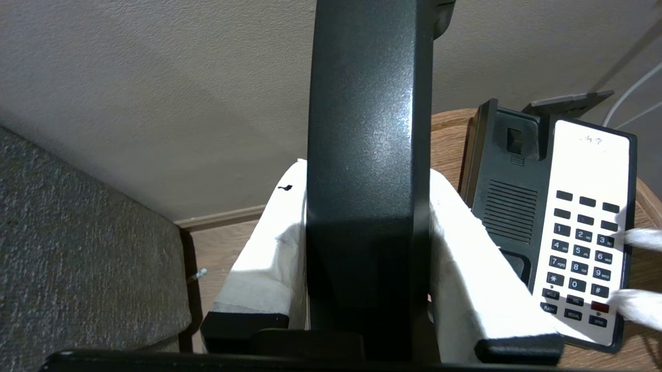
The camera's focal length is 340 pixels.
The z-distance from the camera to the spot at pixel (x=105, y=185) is 52.8 cm.
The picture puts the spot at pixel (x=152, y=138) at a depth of 47.3 cm.
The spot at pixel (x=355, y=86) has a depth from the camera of 8.9 cm.
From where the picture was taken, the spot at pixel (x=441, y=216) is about 8.6 cm away.
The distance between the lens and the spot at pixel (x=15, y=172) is 36.1 cm.
